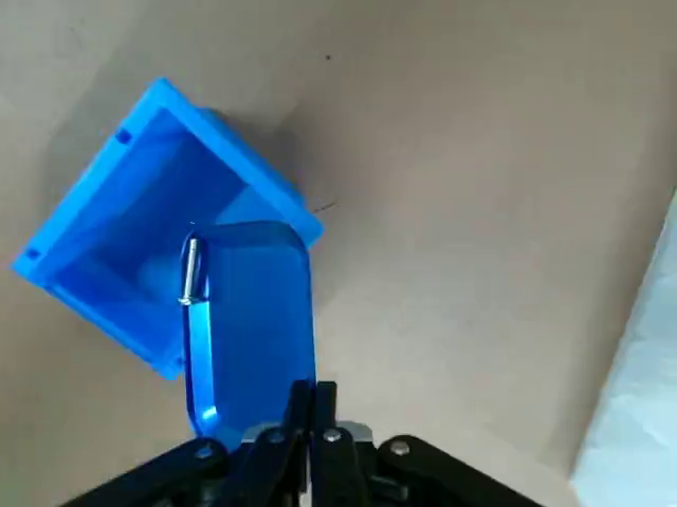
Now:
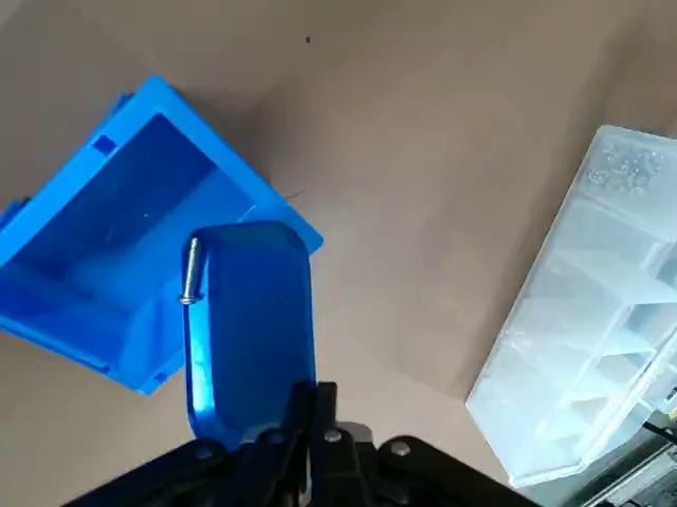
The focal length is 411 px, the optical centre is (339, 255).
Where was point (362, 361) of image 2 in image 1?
[422, 402]
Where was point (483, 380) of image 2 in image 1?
[590, 449]
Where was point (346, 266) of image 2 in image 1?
[390, 285]
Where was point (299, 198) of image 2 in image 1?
[330, 209]
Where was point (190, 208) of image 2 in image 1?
[232, 219]
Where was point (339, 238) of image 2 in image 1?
[378, 253]
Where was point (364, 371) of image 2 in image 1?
[426, 414]
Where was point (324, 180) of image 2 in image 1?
[357, 191]
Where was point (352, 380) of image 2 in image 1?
[413, 424]
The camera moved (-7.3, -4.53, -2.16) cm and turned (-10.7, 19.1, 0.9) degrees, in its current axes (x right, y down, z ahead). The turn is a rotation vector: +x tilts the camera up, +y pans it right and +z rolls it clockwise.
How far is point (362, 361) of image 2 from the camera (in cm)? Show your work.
In image 1: (422, 402)
Lens distortion: small
Corrected for the turn = (422, 402) rotated by (10.7, -19.1, -0.9) degrees = (284, 318)
Parallax in x = 284 − 362 = -78 px
Pixels from centre = 284 − 339 = -55 px
Depth = (focal length × move right − pixels from centre × move ahead) ÷ parallax = (411 × (-7.3) − (-55) × (-2.16)) ÷ (-78) = (-3000.3 − 118.8) ÷ (-78) = -3119.1 ÷ (-78) = 40.0 cm
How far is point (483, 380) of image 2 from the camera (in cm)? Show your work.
In image 1: (590, 449)
Lens distortion: small
Corrected for the turn = (590, 449) rotated by (10.7, -19.1, -0.9) degrees = (421, 342)
Parallax in x = 421 − 483 = -62 px
Pixels from centre = 421 − 339 = 82 px
Depth = (focal length × move right − pixels from centre × move ahead) ÷ parallax = (411 × (-7.3) − 82 × (-2.16)) ÷ (-62) = (-3000.3 − (-177.12)) ÷ (-62) = -2823.18 ÷ (-62) = 45.5 cm
